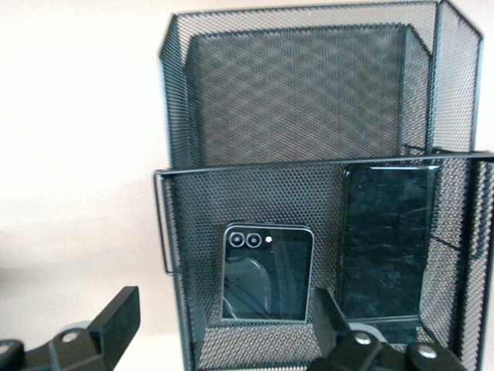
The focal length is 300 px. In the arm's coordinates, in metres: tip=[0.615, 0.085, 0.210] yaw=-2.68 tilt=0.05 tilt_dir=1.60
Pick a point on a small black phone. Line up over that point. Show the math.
Small black phone: at (266, 255)
Spot straight below the gripper: (236, 243)
Error right in the picture: about 0.025 m
Error up in the picture: about -0.009 m
Picture right, in the arm's axes = (cos(yaw), sin(yaw)) = (cos(-2.68), sin(-2.68)) = (-0.895, -0.445)
Picture up, in the arm's axes = (-sin(yaw), cos(yaw)) = (0.445, -0.895)
Move = error right * picture right + error up * picture up = 0.025 * (-0.895, -0.445) + (-0.009) * (0.445, -0.895) = (-0.026, -0.003) m
Target = tip + move = (0.615, 0.085) + (-0.026, -0.003) = (0.589, 0.082) m
Length of the move = sqrt((-0.026)^2 + (-0.003)^2) = 0.026 m
Lined up before moving (within 0.02 m)? 0.026 >= 0.02, so no
